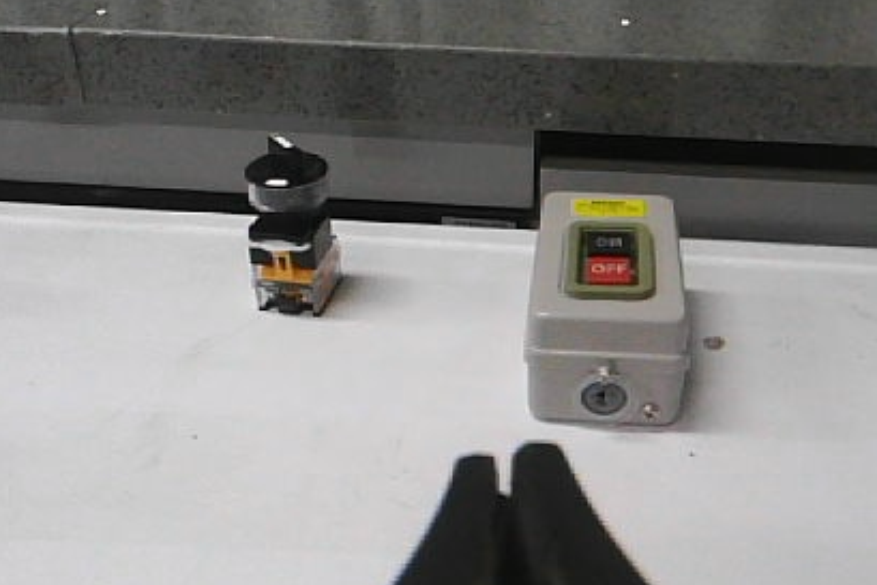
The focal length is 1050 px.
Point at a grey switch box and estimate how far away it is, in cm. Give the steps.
Pixel: (607, 301)
Edges: (530, 309), (685, 309)
Apparent size = 685 - 530 = 155 px
Real size ≈ 5.5 cm
Distance from the camera = focal length * real size / apparent size = 1050 * 5.5 / 155 = 37.3 cm
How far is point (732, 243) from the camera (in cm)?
51.7
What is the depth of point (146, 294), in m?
0.475
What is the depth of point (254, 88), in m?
0.502
